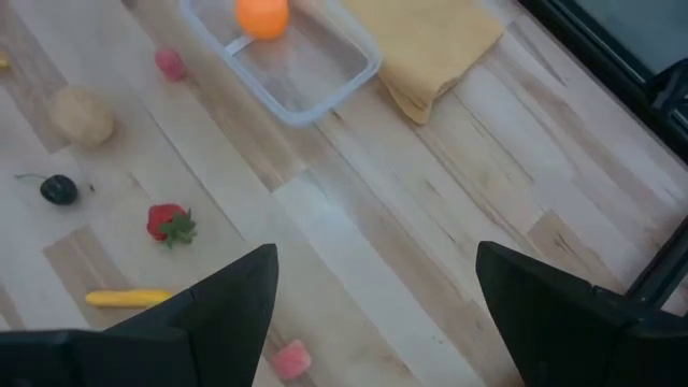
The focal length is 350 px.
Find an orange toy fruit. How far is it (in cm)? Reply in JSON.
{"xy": [263, 28], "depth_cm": 34.2}
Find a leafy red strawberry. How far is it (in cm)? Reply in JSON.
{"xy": [170, 226], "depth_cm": 27.9}
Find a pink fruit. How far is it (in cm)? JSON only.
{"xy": [168, 59], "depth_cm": 32.9}
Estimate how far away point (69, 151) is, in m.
0.313
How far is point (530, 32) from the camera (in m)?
0.435
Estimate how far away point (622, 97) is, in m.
0.419
